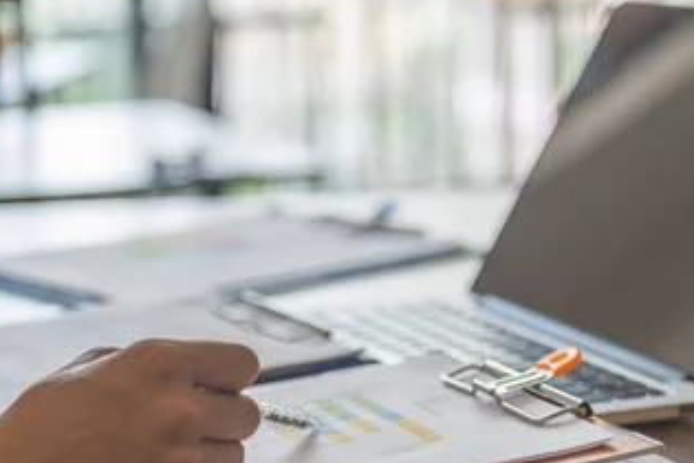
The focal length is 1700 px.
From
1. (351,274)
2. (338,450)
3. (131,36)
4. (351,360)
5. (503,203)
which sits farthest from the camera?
(131,36)

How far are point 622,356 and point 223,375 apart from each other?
13.5 inches

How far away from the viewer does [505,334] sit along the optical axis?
3.52 ft

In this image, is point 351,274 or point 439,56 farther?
point 439,56

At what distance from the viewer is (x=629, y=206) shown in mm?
1070

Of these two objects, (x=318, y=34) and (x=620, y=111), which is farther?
(x=318, y=34)

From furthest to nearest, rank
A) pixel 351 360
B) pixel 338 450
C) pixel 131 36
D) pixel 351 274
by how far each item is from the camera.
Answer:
pixel 131 36
pixel 351 274
pixel 351 360
pixel 338 450

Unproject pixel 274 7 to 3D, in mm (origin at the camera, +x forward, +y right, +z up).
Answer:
(5171, -220, 676)

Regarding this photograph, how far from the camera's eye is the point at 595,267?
1.06 meters

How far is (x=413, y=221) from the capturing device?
4.95 feet

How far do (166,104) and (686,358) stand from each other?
2.40 meters

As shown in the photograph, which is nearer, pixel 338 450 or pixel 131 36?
pixel 338 450

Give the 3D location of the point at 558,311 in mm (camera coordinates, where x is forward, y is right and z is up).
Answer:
(1077, 135, -51)

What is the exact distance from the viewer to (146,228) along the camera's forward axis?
1510 millimetres

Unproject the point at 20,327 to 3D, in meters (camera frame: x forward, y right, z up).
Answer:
(1.08, -0.21, -0.06)

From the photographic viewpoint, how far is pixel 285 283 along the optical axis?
1.25 meters

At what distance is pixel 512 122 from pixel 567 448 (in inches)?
183

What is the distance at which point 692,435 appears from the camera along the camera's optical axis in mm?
898

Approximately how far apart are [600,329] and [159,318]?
0.93ft

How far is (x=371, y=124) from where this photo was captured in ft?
17.9

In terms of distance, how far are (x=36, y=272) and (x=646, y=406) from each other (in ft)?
1.85

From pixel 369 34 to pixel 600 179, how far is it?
436 cm

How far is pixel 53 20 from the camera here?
4964mm
